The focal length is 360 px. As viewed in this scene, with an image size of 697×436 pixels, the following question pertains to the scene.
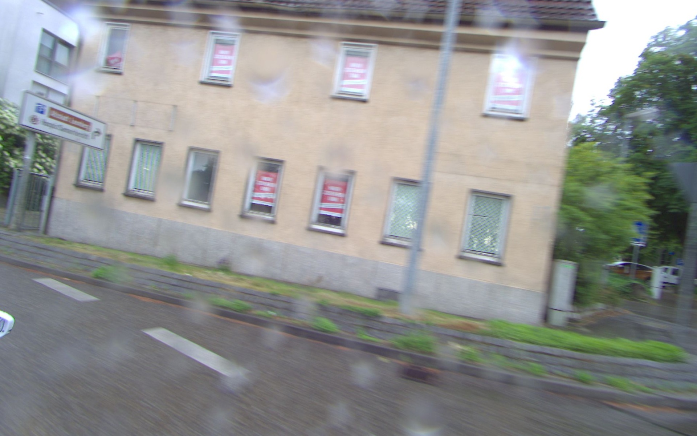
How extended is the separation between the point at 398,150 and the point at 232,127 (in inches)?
169

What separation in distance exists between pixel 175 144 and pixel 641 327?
42.8 ft

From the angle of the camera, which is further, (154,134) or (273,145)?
(154,134)

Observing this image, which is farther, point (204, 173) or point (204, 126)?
point (204, 173)

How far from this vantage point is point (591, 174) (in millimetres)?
10465

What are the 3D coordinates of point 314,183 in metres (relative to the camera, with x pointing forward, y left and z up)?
(8.78, 0.87, 1.04)

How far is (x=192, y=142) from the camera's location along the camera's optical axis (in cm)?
945

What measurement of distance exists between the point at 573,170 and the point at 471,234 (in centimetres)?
364

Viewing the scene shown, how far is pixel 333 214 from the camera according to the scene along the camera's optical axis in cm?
882

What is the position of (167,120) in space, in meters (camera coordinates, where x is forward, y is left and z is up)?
(9.61, 4.89, 2.76)

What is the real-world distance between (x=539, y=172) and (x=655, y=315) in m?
8.57

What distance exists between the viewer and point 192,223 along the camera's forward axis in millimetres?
9365

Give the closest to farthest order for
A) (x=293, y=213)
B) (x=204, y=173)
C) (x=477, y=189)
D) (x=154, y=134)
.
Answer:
(x=477, y=189), (x=293, y=213), (x=154, y=134), (x=204, y=173)

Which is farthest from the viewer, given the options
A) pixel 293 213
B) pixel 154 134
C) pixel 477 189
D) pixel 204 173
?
pixel 204 173

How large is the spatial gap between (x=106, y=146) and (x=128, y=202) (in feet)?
5.13

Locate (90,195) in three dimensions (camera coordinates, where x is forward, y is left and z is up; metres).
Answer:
(9.83, 7.11, 0.85)

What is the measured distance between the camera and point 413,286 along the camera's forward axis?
548cm

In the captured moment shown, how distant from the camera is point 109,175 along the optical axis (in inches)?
387

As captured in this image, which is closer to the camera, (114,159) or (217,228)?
(217,228)

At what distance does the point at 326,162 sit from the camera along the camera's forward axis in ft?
28.7

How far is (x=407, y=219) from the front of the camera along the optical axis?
8.43 meters

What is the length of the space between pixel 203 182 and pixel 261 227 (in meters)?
2.80

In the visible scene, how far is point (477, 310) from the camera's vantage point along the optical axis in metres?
7.94
